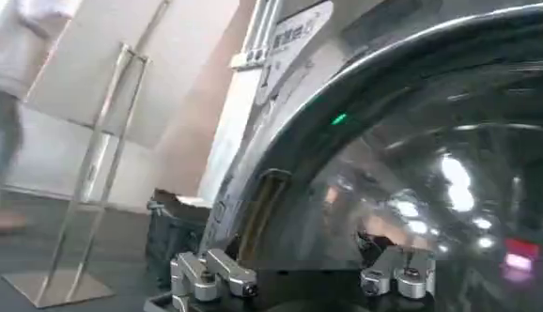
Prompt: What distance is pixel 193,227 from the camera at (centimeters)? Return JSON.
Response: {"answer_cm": 153.2}

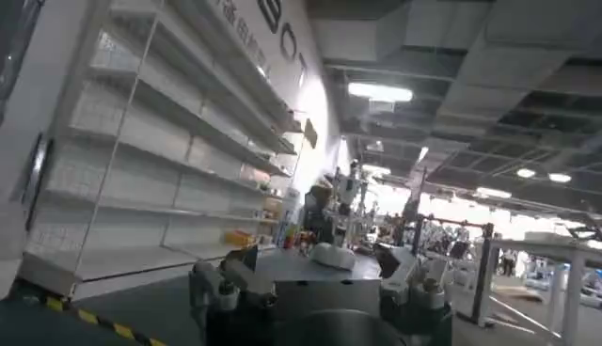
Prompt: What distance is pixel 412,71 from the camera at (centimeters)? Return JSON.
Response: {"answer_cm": 506.1}

